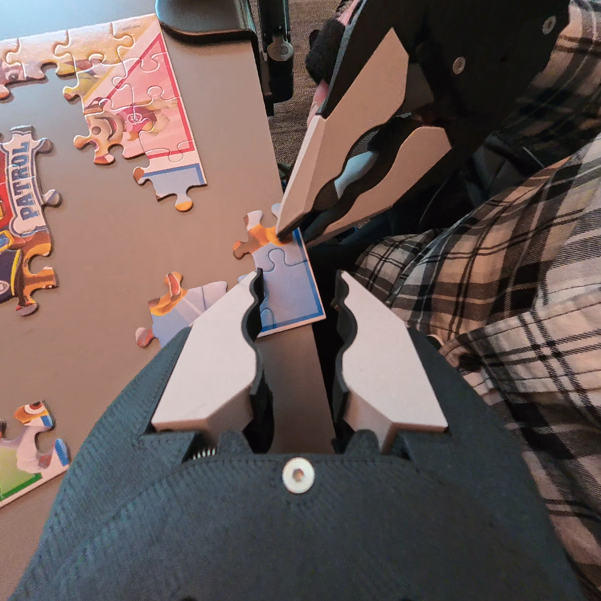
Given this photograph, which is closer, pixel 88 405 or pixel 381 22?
pixel 381 22

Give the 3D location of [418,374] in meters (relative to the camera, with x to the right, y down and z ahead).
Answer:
(0.035, 0.022, 0.075)

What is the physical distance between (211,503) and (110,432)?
3.3cm

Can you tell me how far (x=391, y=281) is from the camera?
11.20 inches

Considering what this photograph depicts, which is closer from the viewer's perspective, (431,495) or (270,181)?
(431,495)

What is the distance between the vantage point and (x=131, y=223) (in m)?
0.159

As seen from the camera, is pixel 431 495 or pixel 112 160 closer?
pixel 431 495

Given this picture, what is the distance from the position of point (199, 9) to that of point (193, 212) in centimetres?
16.1

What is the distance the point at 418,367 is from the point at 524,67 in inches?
6.06

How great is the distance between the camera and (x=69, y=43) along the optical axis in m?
0.184

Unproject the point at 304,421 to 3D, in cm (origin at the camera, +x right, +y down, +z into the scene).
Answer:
(0.2, 6.7, 14.0)

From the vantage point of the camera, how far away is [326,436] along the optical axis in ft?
0.455

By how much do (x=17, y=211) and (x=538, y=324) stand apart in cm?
30.0

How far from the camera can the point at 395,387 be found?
0.232 ft

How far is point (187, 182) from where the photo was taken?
165mm

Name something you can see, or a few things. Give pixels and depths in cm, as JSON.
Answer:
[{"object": "table", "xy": [130, 243], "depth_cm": 15.6}]

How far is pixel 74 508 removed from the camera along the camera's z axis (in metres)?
0.048

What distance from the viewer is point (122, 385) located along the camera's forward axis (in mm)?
139
